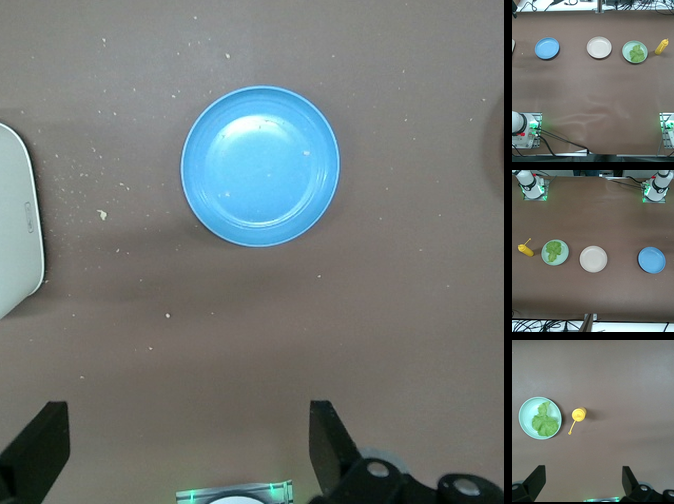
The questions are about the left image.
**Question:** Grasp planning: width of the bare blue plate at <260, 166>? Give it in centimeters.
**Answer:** ~20.0 cm

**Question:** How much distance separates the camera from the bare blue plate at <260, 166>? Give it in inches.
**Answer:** ~20.8 in

